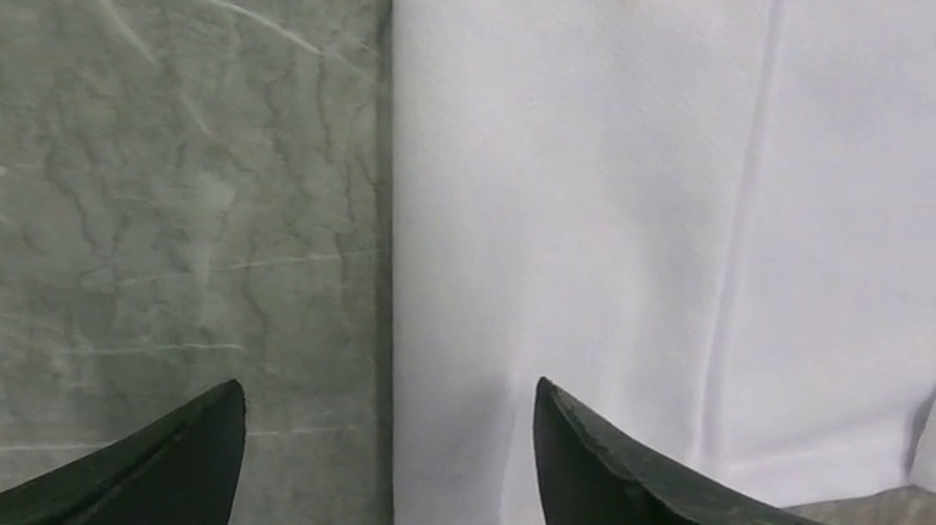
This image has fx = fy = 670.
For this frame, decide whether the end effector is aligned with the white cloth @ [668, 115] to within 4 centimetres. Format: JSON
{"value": false}

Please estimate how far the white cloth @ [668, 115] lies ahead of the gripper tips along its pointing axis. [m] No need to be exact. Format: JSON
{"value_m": 0.05}

